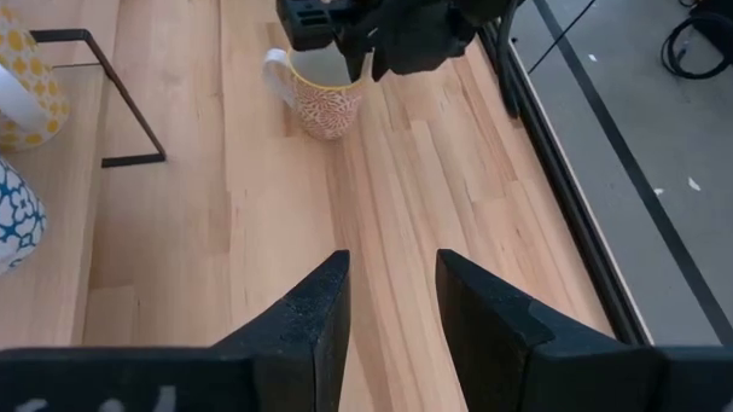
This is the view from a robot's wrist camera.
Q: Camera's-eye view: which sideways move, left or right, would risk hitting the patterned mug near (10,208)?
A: Left
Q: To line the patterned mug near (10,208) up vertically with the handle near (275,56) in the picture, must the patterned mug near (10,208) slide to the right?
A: Yes
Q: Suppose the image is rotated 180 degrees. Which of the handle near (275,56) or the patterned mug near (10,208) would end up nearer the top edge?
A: The patterned mug
